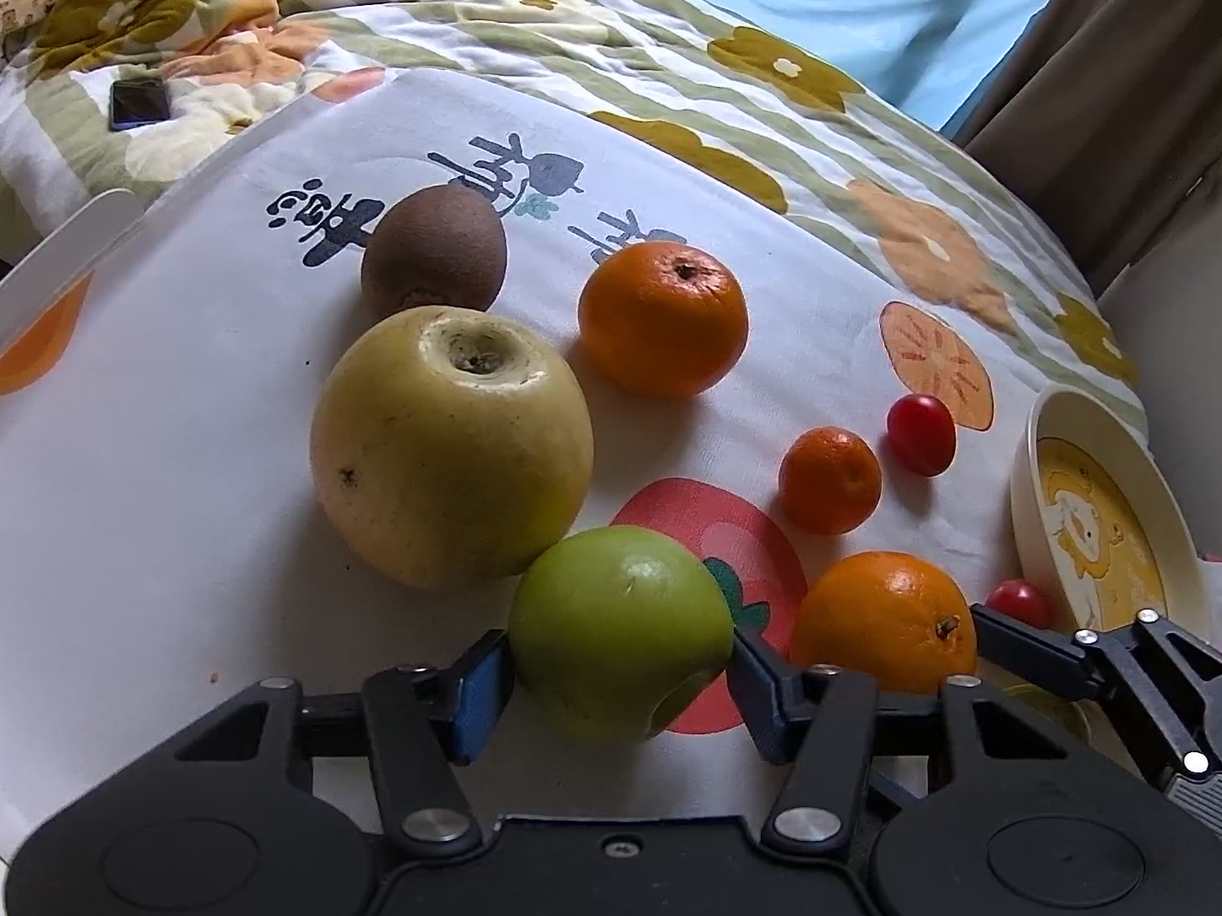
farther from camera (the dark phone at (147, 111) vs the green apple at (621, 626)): the dark phone
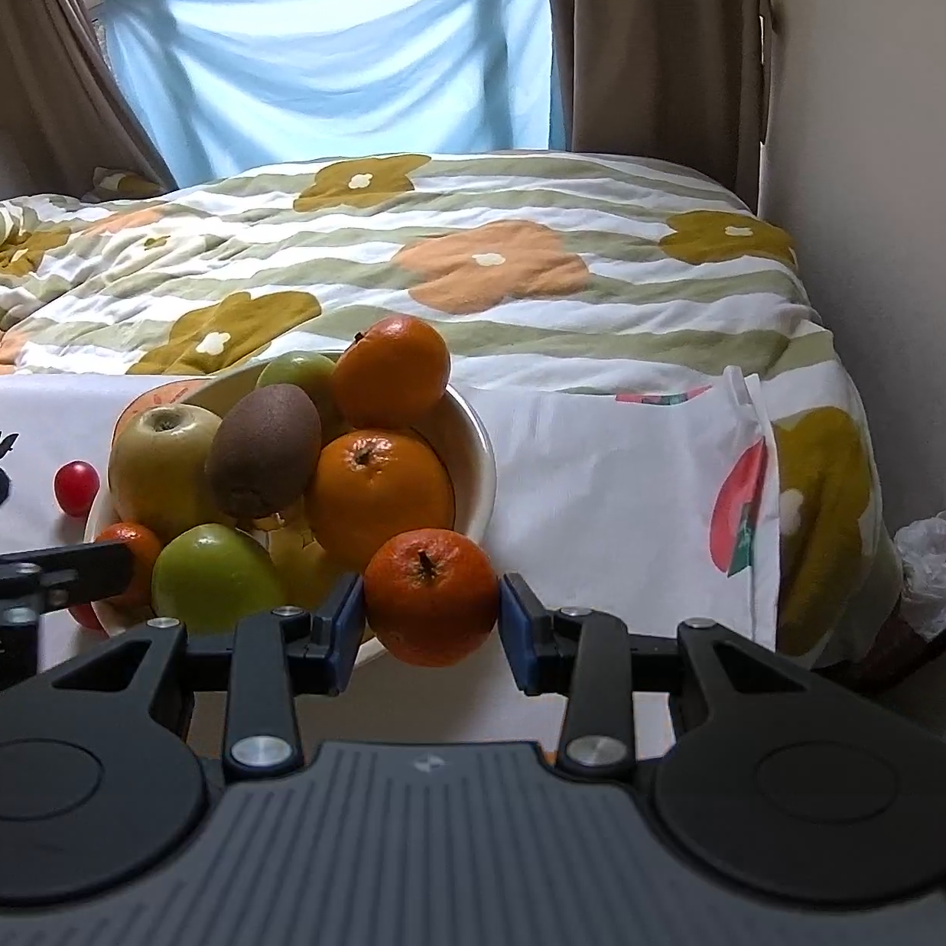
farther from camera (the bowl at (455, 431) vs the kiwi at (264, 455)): the bowl
